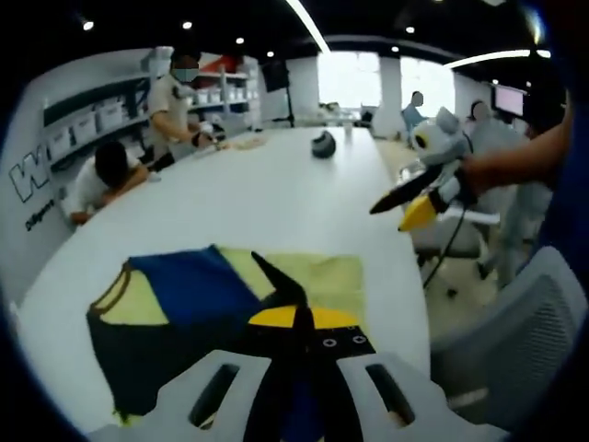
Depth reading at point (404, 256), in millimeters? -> 276 mm.
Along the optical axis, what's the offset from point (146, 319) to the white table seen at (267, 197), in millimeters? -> My estimate is 290 mm.
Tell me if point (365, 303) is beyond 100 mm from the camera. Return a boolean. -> True
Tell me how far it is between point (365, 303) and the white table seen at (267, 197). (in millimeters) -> Straight line: 348 mm.
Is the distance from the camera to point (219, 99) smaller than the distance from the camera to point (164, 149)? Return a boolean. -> False
